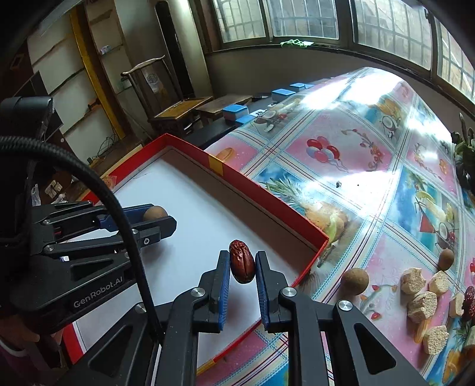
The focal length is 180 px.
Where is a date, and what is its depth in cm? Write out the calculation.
Position in the image: (243, 266)
Edges: (240, 240), (244, 283)
Size in the image = sqrt((244 - 240)**2 + (283 - 240)**2) = 43 px
Actual size ~ 2.9 cm
Depth = focal length * actual size / size in the image = 180 * 2.9 / 43 = 12.1 cm
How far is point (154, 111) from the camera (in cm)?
129.9
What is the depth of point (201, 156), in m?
0.21
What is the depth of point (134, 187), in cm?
23.0
